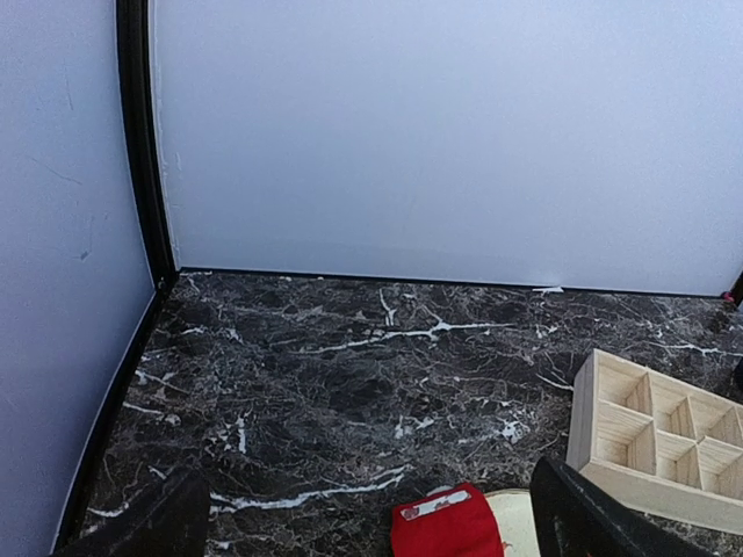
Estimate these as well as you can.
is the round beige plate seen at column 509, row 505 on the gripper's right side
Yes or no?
yes
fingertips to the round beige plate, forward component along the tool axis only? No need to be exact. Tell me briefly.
Roughly 12 cm ahead of the tips.
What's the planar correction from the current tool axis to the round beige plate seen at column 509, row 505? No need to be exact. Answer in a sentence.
Go 12 cm to the right and 20 cm down.
